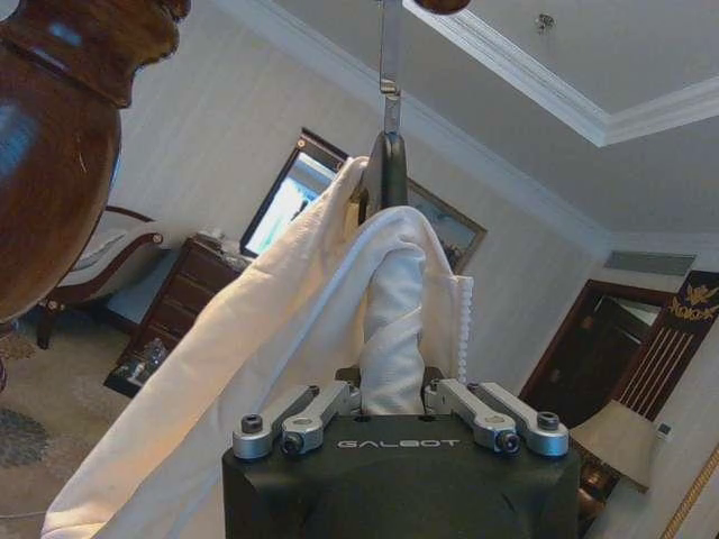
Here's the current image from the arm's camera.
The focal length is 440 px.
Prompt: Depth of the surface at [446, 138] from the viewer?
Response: It's roughly 3.34 metres from the lens.

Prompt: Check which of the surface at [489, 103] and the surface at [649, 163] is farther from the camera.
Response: The surface at [489, 103] is further.

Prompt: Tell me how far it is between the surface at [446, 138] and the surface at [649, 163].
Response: It's about 1.41 metres.

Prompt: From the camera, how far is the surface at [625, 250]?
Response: Approximately 3.39 metres.

